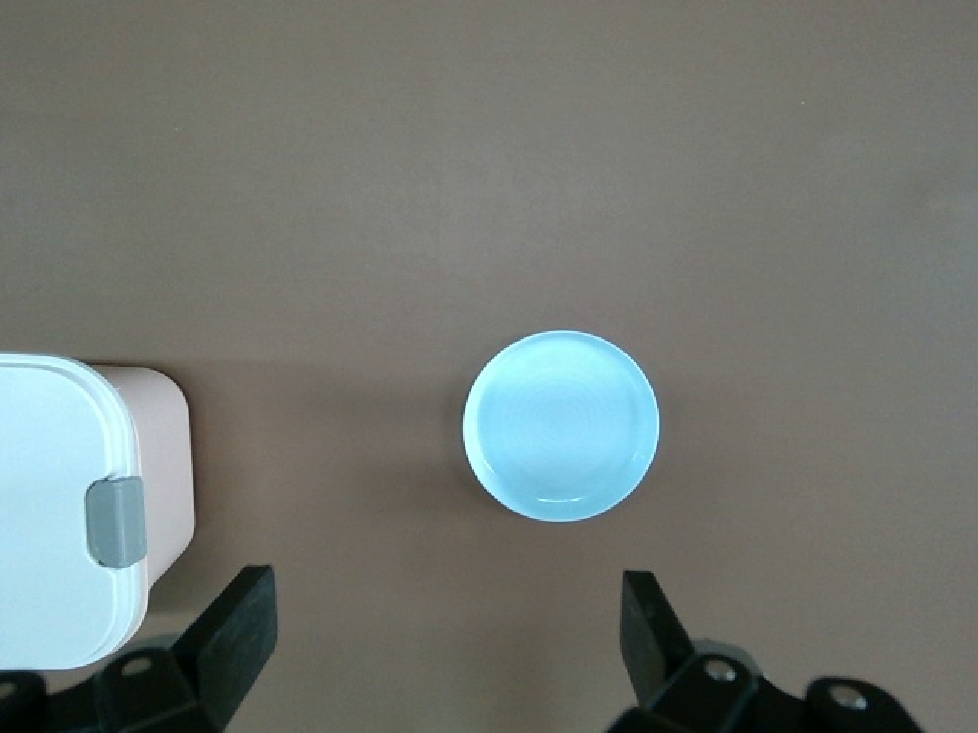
Measured across, the blue plate comes to 186 mm.
Of the blue plate and the box, the one with the larger depth is the blue plate.
Taking depth into account, the blue plate located at (560,425) and the box located at (68,504) are 405 mm apart.
